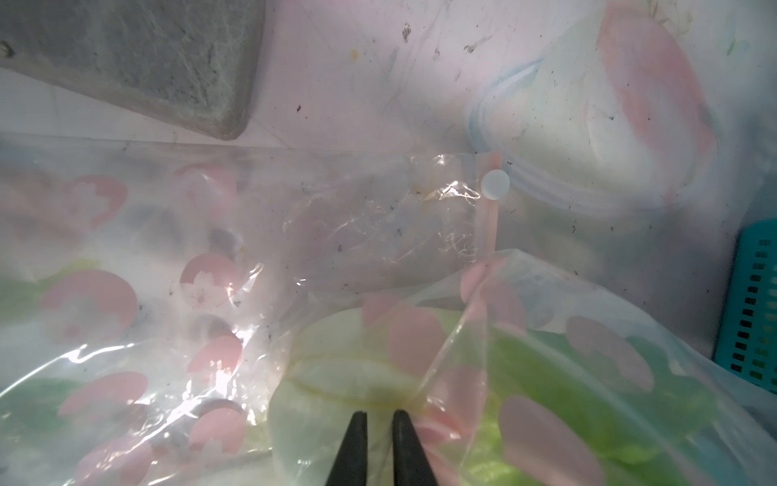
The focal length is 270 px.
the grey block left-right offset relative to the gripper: left 3 inches
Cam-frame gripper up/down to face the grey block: up
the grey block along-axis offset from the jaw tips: 2 inches
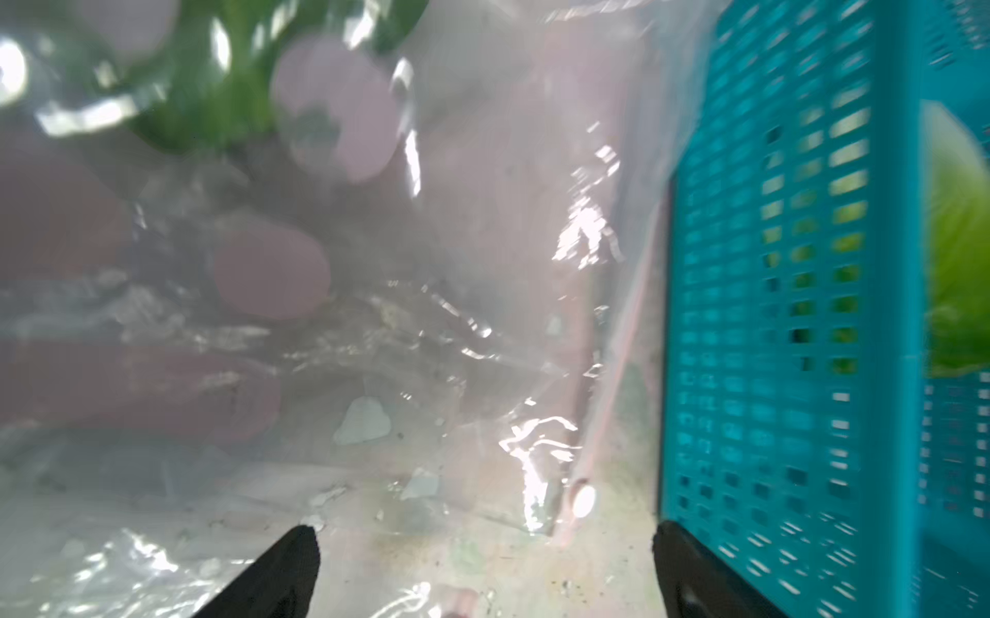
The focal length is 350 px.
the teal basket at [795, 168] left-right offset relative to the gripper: right 5 inches
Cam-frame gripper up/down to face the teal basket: up
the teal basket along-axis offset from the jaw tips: 3 inches
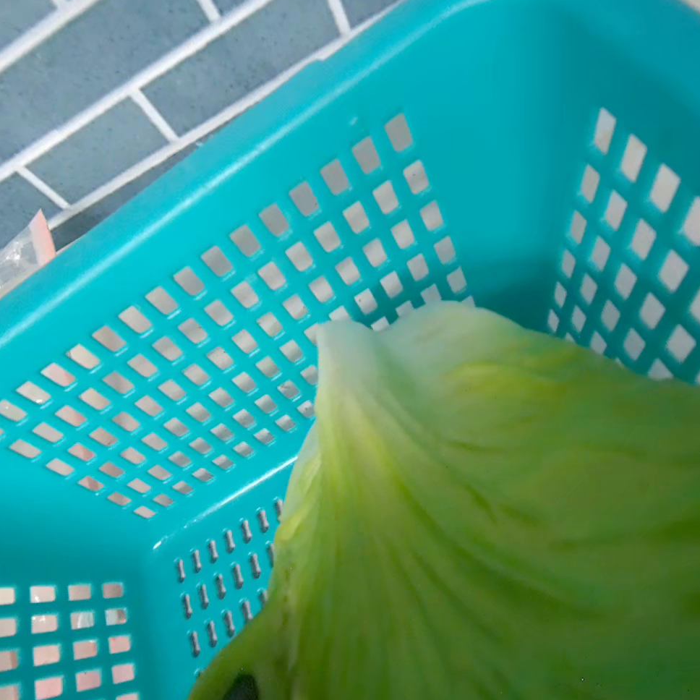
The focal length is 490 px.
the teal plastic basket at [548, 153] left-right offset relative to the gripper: right 2 inches
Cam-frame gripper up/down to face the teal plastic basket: up
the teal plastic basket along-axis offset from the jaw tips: 3 inches
